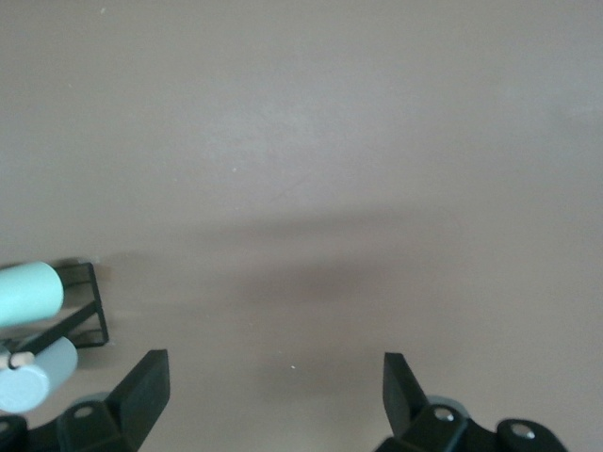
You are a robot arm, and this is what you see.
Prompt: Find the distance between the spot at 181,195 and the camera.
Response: approximately 54.2 centimeters

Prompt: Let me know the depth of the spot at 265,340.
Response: approximately 58.4 centimeters

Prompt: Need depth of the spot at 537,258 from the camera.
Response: approximately 58.3 centimeters

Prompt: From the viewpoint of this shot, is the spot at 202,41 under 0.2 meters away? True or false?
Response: false

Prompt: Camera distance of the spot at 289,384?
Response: approximately 59.8 centimeters

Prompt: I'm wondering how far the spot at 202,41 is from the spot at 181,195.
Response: approximately 22.0 centimeters

